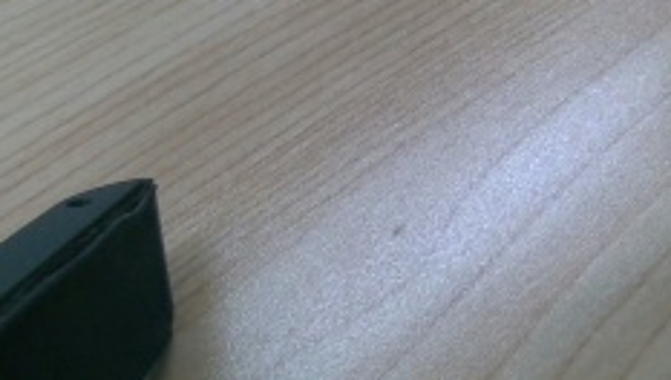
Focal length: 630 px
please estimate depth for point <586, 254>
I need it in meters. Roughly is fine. Approximately 0.10 meters.
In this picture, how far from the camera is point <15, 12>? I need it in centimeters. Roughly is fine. It's about 13 centimeters away.
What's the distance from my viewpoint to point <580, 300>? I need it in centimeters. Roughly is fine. I'd estimate 9 centimeters.
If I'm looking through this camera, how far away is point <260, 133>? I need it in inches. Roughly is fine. It's 4 inches away.
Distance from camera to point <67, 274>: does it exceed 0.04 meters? yes
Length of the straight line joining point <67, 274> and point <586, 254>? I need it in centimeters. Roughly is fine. 7 centimeters
